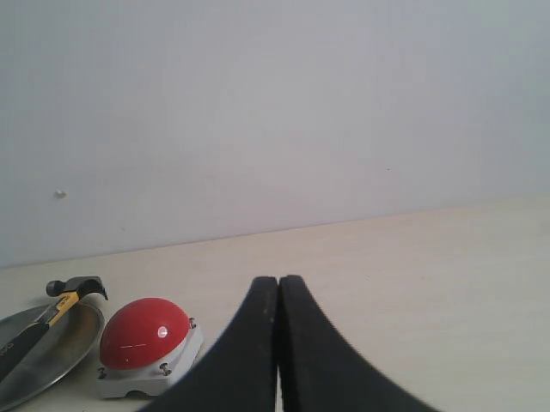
From the camera, how far is the spot at pixel (449, 278)? Round it. Use a full sentence. The camera depth at the spot at pixel (449, 278) is 52 centimeters.
Tell me if the spot at pixel (105, 197) is beyond 40 centimeters from the camera. Return a boolean. true
What's the camera depth reading for the spot at pixel (538, 264)? Round it. Use a full sentence. The camera is separated from the spot at pixel (538, 264) by 52 centimeters.
Estimate the distance from the camera to the spot at pixel (70, 81). Round it. Tell me briefly. The depth of the spot at pixel (70, 81) is 67 centimeters.
How far away from the viewer does the spot at pixel (269, 312) sit? Round it. Use a full sentence. Along the camera's viewing axis, the spot at pixel (269, 312) is 9 centimeters out.
